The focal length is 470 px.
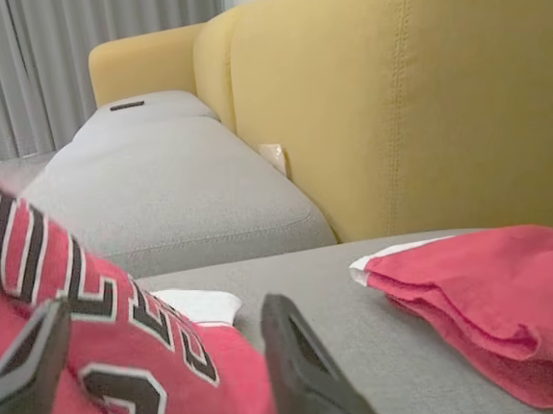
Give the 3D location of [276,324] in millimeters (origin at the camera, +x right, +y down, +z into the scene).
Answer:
(0, 24, 98)

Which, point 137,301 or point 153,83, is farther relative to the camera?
point 153,83

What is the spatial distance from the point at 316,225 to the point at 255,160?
287 mm

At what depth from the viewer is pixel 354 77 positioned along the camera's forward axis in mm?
657

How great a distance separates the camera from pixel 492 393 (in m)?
0.277

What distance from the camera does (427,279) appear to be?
32.4 centimetres

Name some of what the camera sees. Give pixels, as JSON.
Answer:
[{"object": "jersey", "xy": [82, 324]}]

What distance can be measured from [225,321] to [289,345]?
223 mm

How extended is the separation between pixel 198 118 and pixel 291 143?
25.79 inches

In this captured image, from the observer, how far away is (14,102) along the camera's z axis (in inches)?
136.17

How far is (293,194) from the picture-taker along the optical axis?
0.767 meters

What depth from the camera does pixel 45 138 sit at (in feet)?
11.783

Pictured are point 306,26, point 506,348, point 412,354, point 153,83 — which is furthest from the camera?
point 153,83

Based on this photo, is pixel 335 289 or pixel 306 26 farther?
pixel 306 26

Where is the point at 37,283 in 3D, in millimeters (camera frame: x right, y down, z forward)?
(-90, 28, 165)

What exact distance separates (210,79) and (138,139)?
2.970 feet

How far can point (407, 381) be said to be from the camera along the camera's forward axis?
286 mm

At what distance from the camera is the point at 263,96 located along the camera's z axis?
1.188 m
